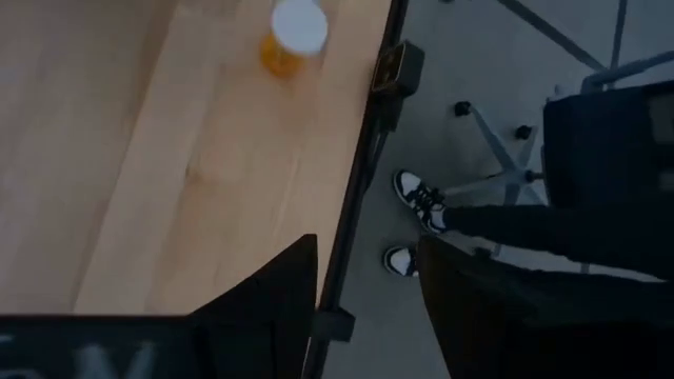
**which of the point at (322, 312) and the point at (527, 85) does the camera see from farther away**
The point at (527, 85).

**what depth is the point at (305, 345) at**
3.5 in.

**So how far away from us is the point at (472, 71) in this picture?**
58.1 in.

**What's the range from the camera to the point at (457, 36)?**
57.0 in.

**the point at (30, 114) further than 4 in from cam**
Yep.

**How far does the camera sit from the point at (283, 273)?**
3.0 in.

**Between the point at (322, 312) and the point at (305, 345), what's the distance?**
10.1 in.

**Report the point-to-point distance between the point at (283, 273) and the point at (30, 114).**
11.3 in.

